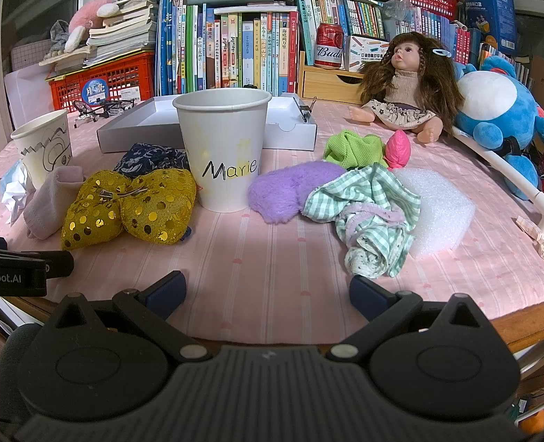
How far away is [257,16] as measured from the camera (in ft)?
1.611

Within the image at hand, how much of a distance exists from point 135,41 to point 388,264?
688 millimetres

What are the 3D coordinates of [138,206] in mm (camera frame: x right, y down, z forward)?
(-88, -10, 155)

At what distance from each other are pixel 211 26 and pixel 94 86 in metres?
0.364

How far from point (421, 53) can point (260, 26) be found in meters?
0.386

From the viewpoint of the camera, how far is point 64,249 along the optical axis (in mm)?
150

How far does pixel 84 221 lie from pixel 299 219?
16.6 cm

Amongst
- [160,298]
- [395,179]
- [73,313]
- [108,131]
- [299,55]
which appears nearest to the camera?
[73,313]

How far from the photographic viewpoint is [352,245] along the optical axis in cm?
16.4

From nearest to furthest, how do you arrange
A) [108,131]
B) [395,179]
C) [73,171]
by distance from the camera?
[395,179] → [73,171] → [108,131]

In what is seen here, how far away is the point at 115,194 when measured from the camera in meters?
0.168

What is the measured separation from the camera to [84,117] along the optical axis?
17.79 inches

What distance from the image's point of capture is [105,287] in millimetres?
143

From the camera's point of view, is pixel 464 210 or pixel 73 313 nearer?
pixel 73 313

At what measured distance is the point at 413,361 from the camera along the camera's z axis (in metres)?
0.048

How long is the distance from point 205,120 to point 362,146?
0.133 meters

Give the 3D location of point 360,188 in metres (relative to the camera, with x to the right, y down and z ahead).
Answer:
(0.060, -0.022, 0.167)

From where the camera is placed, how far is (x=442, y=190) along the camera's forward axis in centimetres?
17.0

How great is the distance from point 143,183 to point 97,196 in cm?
4.0

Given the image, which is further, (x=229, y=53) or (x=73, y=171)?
(x=229, y=53)

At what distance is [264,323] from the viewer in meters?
0.136

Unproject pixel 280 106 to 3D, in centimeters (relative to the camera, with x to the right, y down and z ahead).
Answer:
(1.7, -22.6, 47.9)

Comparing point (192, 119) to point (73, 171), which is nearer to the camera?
point (192, 119)
